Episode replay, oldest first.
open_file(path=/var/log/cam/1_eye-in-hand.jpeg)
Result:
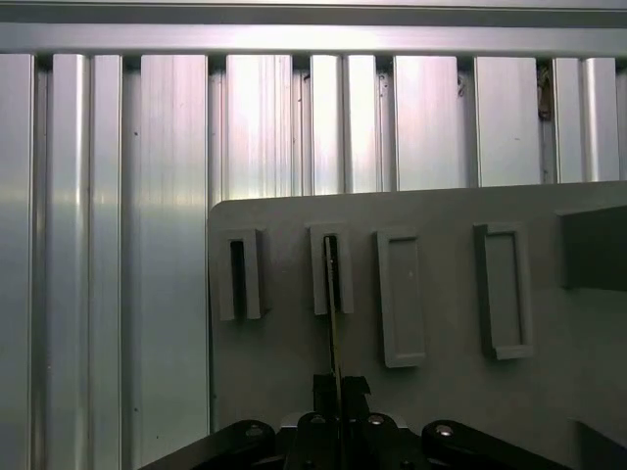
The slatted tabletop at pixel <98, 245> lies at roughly 18 centimeters from the camera.
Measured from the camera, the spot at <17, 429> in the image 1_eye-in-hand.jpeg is 17 centimeters away.
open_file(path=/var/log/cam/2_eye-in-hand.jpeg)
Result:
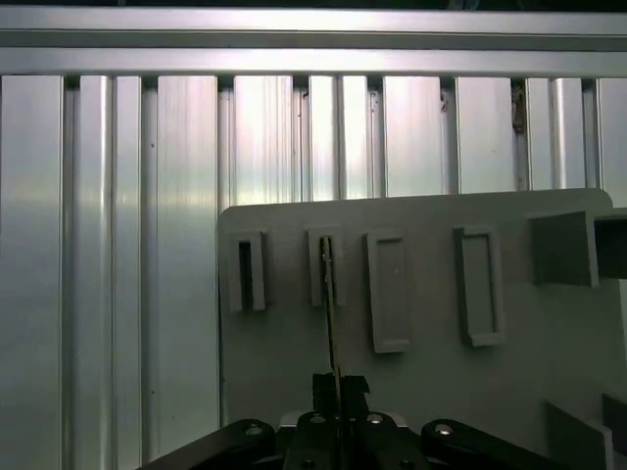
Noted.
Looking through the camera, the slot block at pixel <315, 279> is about 19 centimeters away.
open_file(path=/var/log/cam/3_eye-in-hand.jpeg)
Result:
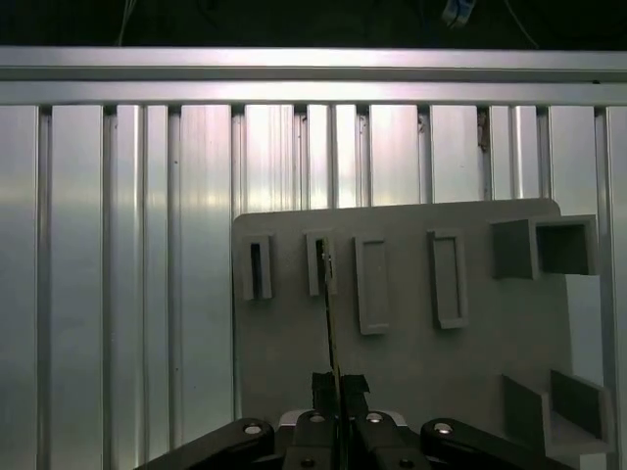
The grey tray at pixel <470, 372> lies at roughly 24 centimeters from the camera.
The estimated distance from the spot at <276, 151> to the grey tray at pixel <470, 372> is 18 centimeters.
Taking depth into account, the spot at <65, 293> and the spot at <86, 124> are 11 centimeters apart.
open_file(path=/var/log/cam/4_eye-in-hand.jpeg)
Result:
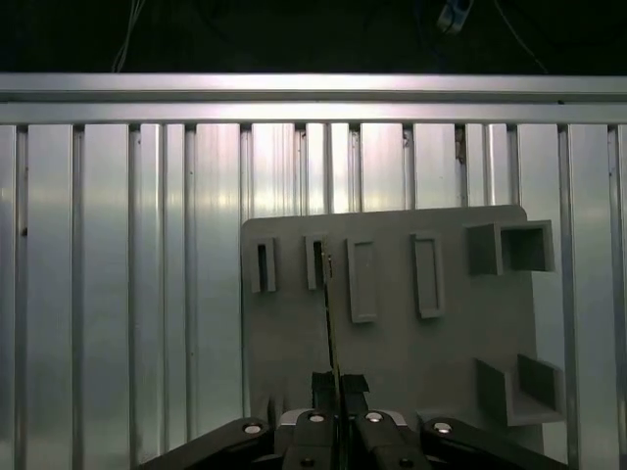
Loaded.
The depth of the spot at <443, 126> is 29 centimeters.
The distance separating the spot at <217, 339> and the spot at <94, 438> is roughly 11 centimeters.
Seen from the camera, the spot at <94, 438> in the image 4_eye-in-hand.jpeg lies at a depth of 27 centimeters.
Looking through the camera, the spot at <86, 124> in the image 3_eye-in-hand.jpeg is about 24 centimeters away.
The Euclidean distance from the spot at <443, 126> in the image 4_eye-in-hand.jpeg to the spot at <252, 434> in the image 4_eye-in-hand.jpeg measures 26 centimeters.
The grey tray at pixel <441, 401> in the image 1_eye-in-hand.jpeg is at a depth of 17 centimeters.
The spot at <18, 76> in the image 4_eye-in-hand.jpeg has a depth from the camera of 27 centimeters.
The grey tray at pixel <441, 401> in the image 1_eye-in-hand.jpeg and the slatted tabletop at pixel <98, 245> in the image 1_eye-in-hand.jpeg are 17 centimeters apart.
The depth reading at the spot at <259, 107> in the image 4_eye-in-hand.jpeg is 28 centimeters.
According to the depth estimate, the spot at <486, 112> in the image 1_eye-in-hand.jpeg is 19 centimeters from the camera.
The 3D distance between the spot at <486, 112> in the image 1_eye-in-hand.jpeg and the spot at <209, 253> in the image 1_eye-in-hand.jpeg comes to 15 centimeters.
